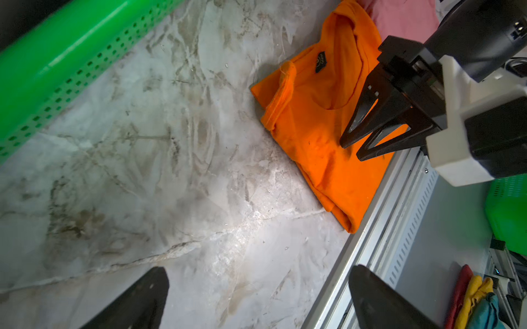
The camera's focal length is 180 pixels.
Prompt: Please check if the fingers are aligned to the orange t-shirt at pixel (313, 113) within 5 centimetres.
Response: No.

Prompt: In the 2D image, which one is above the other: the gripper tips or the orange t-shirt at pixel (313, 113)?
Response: The orange t-shirt at pixel (313, 113).

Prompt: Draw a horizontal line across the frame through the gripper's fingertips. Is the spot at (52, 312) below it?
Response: Yes.

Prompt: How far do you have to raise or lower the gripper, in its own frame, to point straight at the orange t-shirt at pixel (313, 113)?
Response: 4.4 centimetres up.

